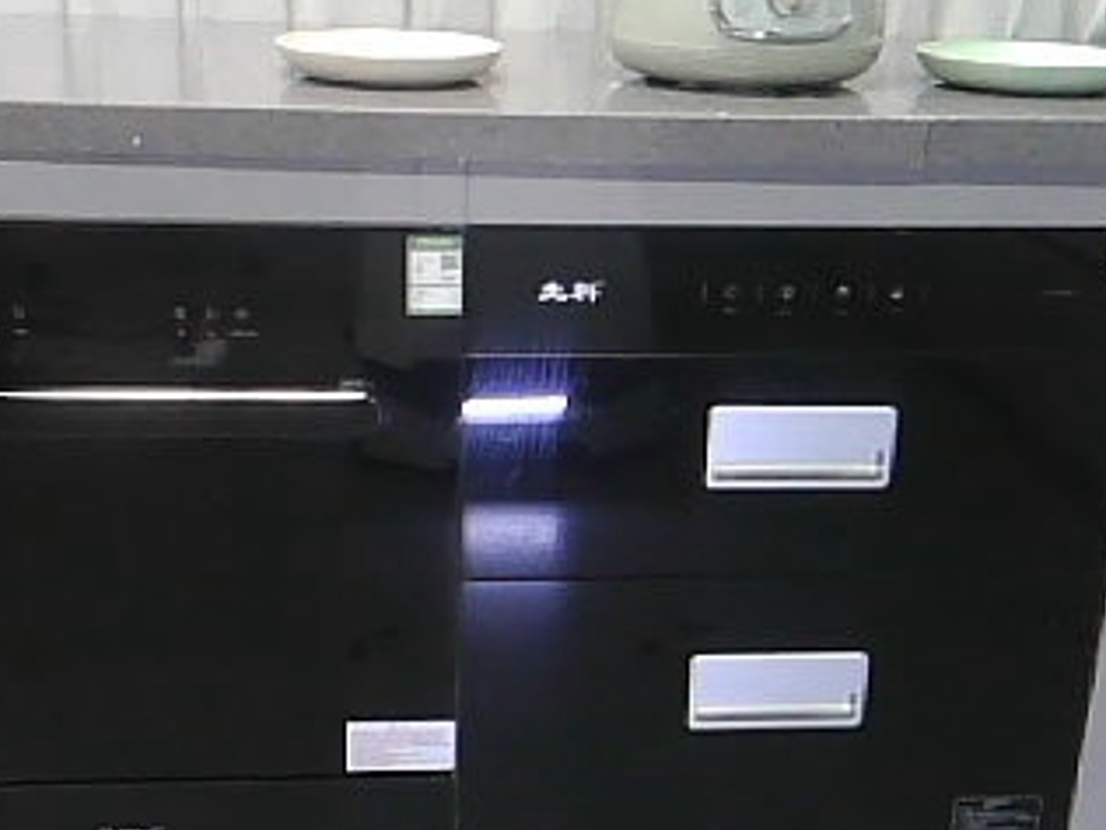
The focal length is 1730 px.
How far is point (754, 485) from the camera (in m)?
1.515
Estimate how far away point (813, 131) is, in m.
1.389
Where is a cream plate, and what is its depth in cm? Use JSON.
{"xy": [362, 50], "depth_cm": 153.5}
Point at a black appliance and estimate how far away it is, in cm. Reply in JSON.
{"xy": [103, 513], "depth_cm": 145.7}
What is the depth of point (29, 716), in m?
1.523
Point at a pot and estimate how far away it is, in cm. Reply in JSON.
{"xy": [733, 5], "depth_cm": 143.7}
